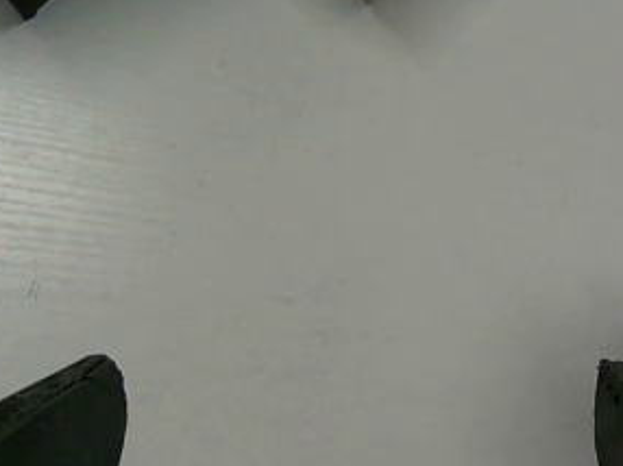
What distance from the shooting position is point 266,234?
0.367 metres

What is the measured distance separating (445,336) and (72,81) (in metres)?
0.207

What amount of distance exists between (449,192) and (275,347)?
12.8 cm

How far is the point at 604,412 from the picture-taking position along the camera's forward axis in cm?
13.7

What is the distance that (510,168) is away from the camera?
45.7cm

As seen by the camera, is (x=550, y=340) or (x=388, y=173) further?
(x=550, y=340)

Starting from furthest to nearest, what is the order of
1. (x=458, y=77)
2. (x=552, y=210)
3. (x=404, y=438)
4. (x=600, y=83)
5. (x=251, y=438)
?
(x=600, y=83) > (x=552, y=210) > (x=458, y=77) > (x=404, y=438) > (x=251, y=438)

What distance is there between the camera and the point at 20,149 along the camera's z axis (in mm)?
314

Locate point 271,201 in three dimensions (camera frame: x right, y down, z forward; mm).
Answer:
(-17, -13, 370)

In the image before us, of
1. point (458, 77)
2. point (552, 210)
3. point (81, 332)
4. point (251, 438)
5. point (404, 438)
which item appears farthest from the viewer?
point (552, 210)

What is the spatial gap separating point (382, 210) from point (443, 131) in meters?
0.059

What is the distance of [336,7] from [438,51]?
64 millimetres

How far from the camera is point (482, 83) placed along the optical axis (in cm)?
45.1

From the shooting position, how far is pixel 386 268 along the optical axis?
0.400 m

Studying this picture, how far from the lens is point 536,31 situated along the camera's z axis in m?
0.481

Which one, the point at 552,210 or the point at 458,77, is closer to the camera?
the point at 458,77

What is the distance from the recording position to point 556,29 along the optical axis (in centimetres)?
49.1

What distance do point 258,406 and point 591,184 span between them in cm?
25.4

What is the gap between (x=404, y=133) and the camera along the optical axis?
41.6cm

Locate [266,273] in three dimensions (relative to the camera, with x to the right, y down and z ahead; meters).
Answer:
(-0.018, 0.017, 0.364)

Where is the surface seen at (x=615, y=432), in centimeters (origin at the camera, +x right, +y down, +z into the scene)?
(4.8, 3.2, 13.0)

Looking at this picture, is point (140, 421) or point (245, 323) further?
point (245, 323)

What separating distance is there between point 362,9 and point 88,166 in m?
0.158
